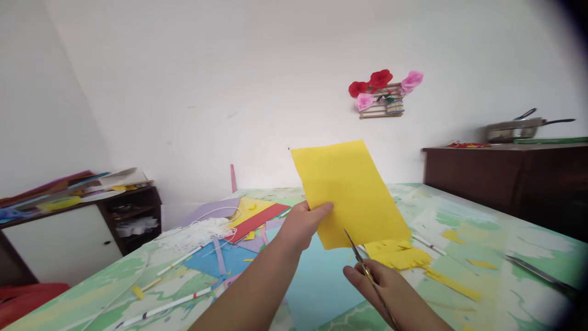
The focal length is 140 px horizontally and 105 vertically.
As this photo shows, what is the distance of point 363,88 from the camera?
76.8 centimetres

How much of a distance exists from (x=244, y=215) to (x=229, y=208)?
0.13 m

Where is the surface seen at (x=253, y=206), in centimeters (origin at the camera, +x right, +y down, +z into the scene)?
(-20.6, 26.3, 70.6)

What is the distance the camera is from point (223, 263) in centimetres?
37.9

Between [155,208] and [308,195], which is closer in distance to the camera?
[308,195]

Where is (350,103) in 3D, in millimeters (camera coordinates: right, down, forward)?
(361, -548, 945)

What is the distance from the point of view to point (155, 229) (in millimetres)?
1345

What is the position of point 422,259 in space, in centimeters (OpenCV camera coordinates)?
(29.7, 29.2, 33.9)

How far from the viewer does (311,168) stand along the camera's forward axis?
0.810ft

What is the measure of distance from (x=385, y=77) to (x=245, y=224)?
108.9 cm

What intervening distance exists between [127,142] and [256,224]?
1612 millimetres

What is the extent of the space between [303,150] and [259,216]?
19.56 inches

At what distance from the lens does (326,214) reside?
0.23m

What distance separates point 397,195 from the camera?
2.401 ft

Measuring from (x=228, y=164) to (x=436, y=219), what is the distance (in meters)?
1.17

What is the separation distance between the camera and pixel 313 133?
3.378 ft

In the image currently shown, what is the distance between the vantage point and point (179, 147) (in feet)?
3.69

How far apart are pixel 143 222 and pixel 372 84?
2326mm

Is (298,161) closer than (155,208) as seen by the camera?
Yes

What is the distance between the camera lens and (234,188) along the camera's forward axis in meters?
1.09
